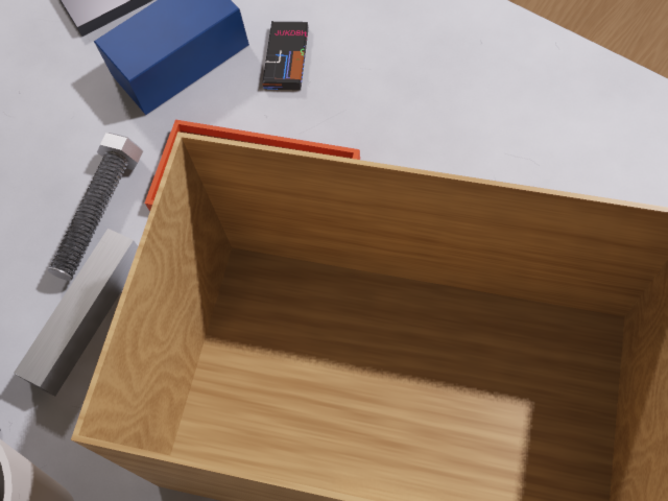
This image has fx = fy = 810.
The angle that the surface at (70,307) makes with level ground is 0 deg.
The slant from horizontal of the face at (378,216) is 90 deg.
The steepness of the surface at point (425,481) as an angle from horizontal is 0 deg.
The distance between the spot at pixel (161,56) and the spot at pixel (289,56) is 8.4 centimetres.
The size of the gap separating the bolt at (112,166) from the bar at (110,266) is 0.8 centimetres.
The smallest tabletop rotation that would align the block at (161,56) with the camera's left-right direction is 39 deg.
